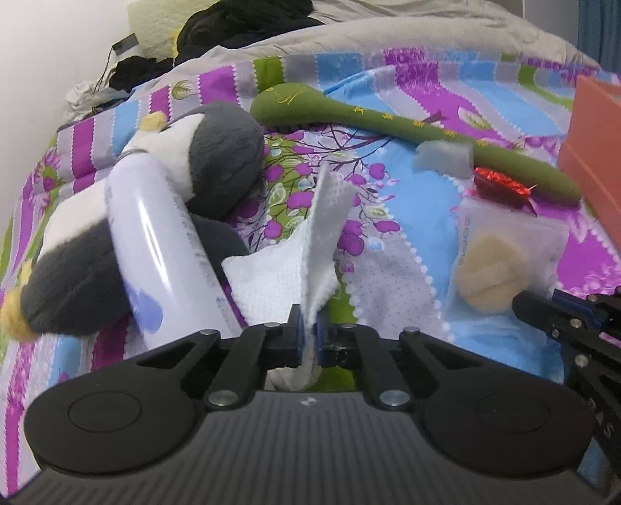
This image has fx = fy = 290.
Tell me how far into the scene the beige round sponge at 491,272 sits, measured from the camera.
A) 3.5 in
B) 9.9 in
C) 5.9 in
C
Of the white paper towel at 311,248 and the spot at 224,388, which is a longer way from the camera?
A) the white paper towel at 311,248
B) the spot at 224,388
A
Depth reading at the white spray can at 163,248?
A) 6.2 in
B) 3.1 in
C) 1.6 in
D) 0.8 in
A
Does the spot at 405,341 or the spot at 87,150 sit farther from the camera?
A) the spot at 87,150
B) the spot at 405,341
A
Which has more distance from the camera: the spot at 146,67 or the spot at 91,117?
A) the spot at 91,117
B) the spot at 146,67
B
